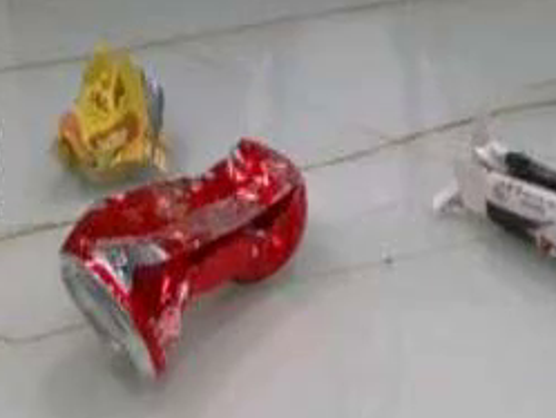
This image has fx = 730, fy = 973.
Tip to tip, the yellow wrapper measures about 9.4 centimetres.
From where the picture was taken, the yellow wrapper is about 48.9 centimetres away.
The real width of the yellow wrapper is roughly 6.4 centimetres.
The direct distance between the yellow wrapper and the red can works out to 19.1 centimetres.
